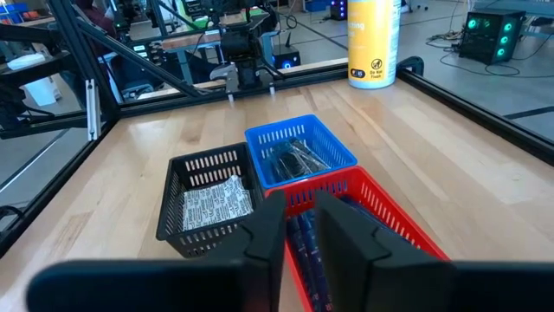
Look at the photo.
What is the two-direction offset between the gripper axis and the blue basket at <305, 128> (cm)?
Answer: 3.5 centimetres to the right; 6.1 centimetres down.
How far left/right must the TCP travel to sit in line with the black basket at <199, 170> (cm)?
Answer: 12.1 centimetres to the left.
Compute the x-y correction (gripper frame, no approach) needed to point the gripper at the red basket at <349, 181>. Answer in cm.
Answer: 7.3 centimetres to the right; 8.3 centimetres down.
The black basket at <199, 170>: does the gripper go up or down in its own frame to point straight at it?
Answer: Down.
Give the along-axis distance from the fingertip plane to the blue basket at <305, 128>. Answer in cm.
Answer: 33.5 centimetres.
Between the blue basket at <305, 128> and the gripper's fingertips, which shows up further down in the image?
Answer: The gripper's fingertips.
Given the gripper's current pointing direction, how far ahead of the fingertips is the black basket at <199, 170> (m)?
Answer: 0.276 metres.
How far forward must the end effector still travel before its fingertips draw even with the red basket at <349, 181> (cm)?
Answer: 19.2 centimetres.
